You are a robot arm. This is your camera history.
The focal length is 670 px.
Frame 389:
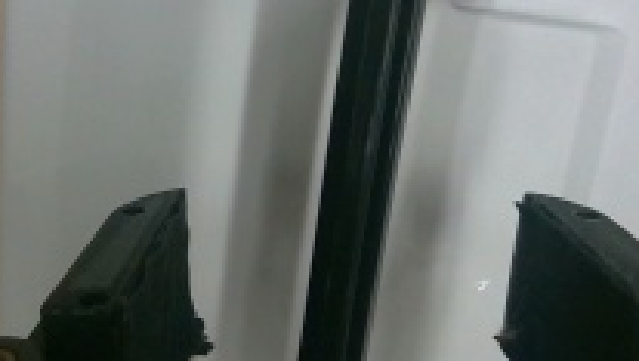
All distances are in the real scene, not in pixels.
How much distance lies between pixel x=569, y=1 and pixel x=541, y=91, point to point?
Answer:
Around 2 centimeters.
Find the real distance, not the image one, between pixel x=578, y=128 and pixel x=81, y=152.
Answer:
Around 10 centimeters.
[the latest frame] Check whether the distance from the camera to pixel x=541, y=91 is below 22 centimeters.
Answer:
Yes.
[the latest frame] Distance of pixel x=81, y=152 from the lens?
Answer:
Around 14 centimeters.
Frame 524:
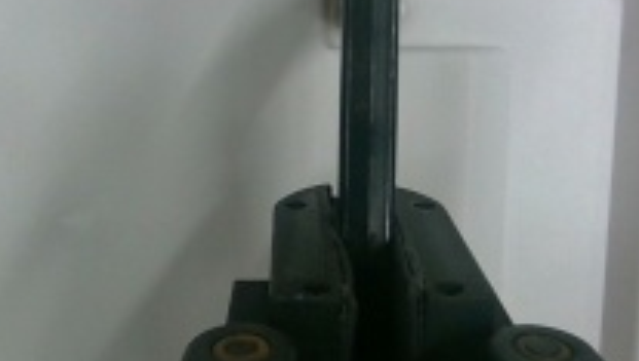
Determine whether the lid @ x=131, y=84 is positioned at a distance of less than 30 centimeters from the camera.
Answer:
Yes.
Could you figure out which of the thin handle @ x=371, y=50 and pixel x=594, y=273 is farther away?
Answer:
Pixel x=594, y=273.
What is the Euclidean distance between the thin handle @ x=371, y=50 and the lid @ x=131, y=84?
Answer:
Around 8 centimeters.
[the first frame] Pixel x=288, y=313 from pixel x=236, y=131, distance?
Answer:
Around 4 centimeters.
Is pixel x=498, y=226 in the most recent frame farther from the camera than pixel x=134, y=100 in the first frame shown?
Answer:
Yes.
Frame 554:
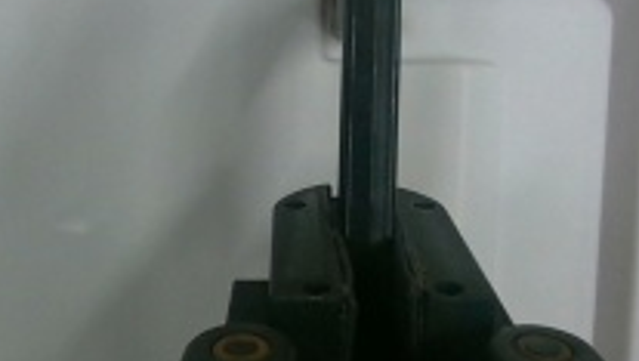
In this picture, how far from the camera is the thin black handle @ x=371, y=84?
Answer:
Around 9 centimeters.
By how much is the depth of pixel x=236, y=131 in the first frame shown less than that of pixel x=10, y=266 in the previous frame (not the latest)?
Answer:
2 centimeters.
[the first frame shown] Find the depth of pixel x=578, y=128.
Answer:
Around 14 centimeters.
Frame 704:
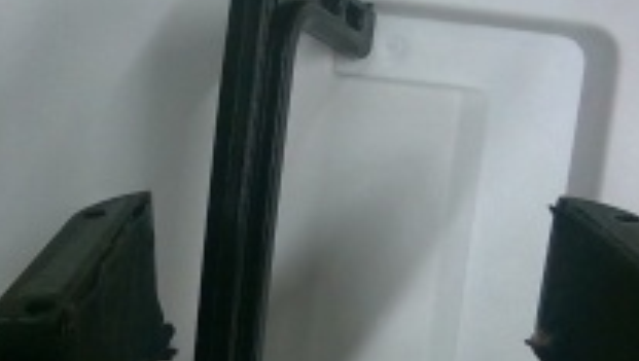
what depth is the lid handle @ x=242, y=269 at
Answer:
Around 10 centimeters.
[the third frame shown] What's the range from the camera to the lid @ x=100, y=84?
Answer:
Around 16 centimeters.
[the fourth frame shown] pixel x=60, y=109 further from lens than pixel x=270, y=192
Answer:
Yes.
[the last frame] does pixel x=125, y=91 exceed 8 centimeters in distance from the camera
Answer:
Yes.
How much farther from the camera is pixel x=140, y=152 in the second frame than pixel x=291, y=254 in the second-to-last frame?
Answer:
7 centimeters.
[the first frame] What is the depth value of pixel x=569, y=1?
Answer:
Around 13 centimeters.
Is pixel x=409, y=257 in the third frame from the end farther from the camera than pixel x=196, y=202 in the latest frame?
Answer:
No.
